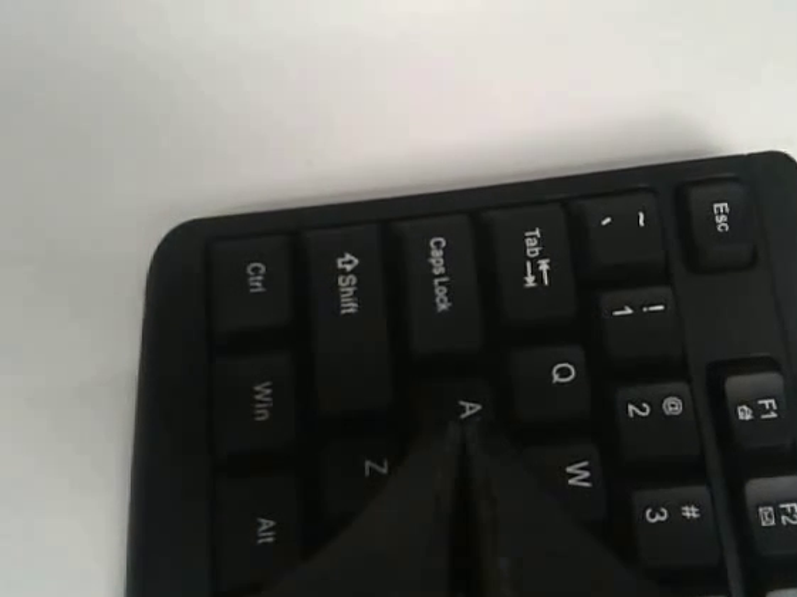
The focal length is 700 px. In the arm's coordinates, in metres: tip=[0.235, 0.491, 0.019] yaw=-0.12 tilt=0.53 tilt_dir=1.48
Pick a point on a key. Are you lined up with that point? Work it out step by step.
Key: at (469, 405)
Spot straight below the gripper: (460, 495)
Gap right in the picture: about 0.002 m
Gap up in the picture: about 0.018 m
Picture right, in the arm's axes = (cos(yaw), sin(yaw)) = (cos(-0.12), sin(-0.12)) = (0.993, -0.120)
Picture up, in the arm's axes = (-sin(yaw), cos(yaw)) = (0.120, 0.993)
Move = gap right * picture right + gap up * picture up = 0.002 * (0.993, -0.120) + 0.018 * (0.120, 0.993) = (0.004, 0.018) m
Target = tip + move = (0.235, 0.491) + (0.004, 0.018) = (0.239, 0.509) m
Distance to move = sqrt(0.004^2 + 0.018^2) = 0.018 m
Lined up (within 0.02 m)? 0.018 < 0.02, so yes
